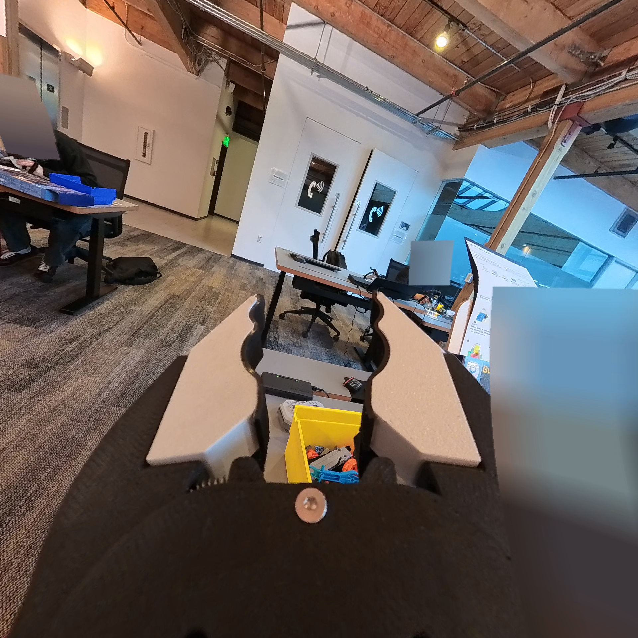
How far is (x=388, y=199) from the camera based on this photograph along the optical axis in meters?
4.645

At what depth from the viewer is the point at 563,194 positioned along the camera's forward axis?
450.7cm

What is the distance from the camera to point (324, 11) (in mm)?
3092

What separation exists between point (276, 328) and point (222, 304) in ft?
2.040

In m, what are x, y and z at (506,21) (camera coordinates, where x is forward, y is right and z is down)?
(2.345, 1.640, -2.606)

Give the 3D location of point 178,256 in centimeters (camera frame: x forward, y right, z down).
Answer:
(365.2, -192.0, -85.0)

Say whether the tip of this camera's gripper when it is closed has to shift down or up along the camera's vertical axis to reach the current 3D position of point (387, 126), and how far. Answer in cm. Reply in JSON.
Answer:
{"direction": "up", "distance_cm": 301.0}

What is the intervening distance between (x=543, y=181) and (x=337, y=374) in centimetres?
369.4

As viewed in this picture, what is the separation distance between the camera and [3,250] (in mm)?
1984

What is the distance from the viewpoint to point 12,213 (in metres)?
1.786

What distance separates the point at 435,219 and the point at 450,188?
51.2 cm

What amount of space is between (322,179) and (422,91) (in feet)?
6.380

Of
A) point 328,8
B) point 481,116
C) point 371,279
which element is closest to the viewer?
point 371,279

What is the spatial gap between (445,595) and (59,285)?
2813mm

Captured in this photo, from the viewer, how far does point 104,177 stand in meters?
2.230

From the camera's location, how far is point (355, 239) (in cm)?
478.4

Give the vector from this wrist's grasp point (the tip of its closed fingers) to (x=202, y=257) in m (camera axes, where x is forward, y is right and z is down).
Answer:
(3.907, -1.771, -0.926)

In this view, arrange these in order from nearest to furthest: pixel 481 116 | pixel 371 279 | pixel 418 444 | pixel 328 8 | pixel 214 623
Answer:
pixel 214 623
pixel 418 444
pixel 371 279
pixel 328 8
pixel 481 116

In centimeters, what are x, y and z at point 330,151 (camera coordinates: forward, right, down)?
(422.3, 18.1, -264.0)

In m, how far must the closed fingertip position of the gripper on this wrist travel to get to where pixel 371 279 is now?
2.310

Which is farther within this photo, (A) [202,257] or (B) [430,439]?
(A) [202,257]

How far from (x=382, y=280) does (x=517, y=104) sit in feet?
11.785

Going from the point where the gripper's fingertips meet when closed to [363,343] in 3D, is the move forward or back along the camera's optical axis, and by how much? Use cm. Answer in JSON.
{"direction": "forward", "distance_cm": 298.9}

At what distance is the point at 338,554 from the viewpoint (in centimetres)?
4.4

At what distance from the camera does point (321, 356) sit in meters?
2.461
